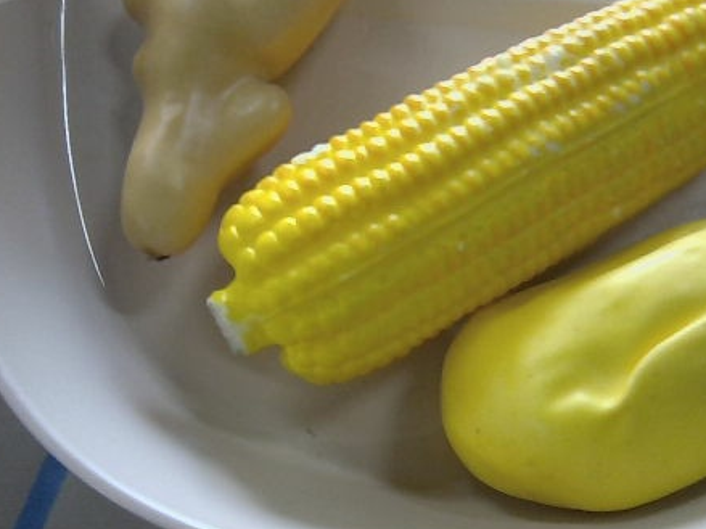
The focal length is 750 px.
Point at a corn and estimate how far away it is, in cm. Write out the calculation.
Position in the image: (433, 208)
Endpoints: (498, 55), (595, 238)
Span in pixels = √((595 - 498)² + (238 - 55)²) = 207 px
Real span ≈ 4.6 cm
Depth = focal length · real span / span in pixels = 750 · 4.6 / 207 = 16.7 cm
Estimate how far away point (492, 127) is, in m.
0.156
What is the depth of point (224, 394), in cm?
19.4
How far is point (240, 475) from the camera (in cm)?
18.0
